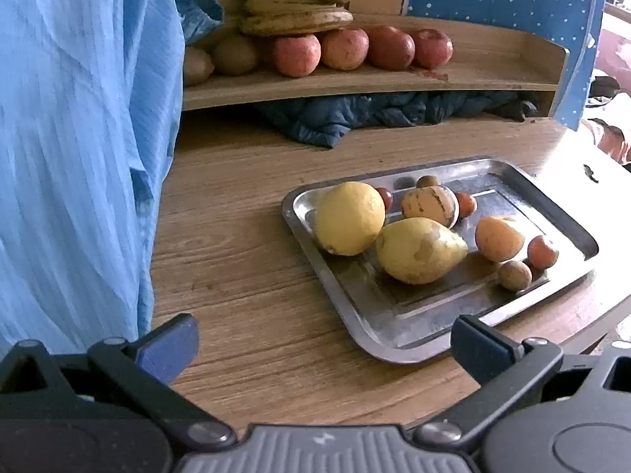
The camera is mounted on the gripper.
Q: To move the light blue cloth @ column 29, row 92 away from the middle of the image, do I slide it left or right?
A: Left
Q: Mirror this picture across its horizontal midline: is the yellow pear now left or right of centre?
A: Right
